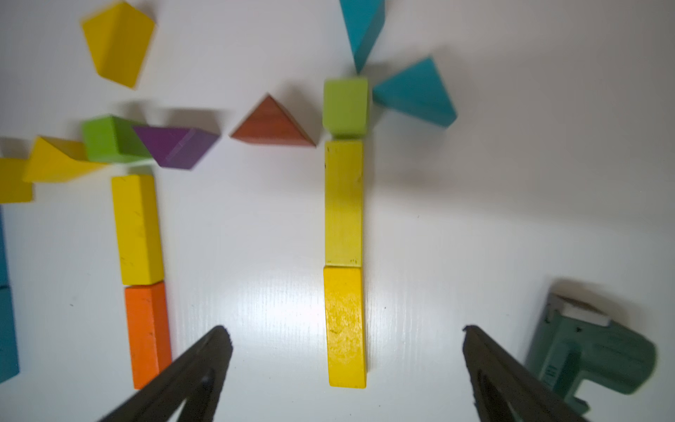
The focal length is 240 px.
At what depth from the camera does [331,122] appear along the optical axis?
0.170m

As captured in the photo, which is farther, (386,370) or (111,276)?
(111,276)

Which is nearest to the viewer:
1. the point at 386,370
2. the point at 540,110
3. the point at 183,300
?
the point at 540,110

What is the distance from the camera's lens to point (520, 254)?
0.185 m

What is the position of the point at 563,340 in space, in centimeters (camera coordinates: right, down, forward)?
(15.3, 8.7, 16.4)

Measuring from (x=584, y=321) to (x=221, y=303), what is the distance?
28.4cm

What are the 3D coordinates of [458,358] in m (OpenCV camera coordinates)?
(0.096, 0.117, 0.195)

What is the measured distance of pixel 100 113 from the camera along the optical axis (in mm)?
224

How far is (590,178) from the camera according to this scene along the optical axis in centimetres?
17.6

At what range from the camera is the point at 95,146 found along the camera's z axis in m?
0.193

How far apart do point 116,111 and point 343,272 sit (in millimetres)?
254

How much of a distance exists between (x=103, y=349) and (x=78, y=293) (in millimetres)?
58

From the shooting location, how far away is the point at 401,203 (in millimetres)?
195

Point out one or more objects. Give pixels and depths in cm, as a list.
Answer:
- lime cube (345, 106): 16.7 cm
- brown wedge (273, 124): 17.3 cm

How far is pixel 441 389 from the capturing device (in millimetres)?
198

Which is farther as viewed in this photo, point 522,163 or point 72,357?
point 72,357

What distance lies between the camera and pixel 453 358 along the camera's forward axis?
19.6cm

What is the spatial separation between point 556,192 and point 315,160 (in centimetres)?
18.9
